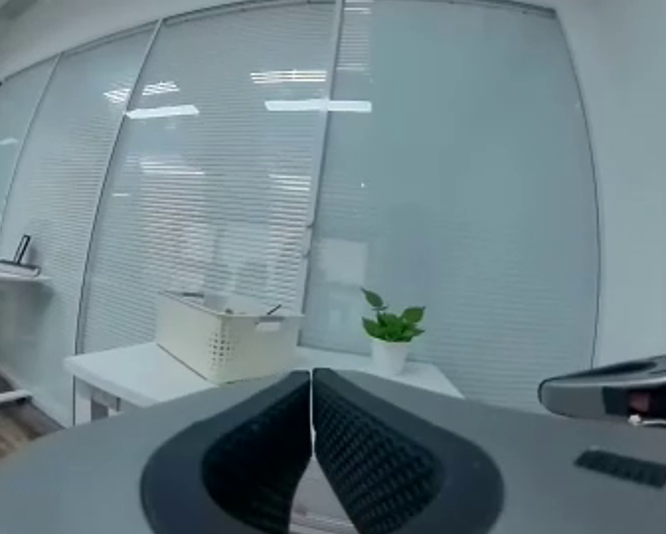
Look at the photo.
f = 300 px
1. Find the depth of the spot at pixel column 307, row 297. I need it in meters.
1.043 m
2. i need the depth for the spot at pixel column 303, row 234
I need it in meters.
1.054 m
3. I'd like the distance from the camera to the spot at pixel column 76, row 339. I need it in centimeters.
117.3 cm
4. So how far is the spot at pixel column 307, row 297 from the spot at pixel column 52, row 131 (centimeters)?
198.1 cm
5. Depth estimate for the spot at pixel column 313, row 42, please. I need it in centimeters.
111.4 cm
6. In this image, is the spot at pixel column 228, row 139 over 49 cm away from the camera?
yes
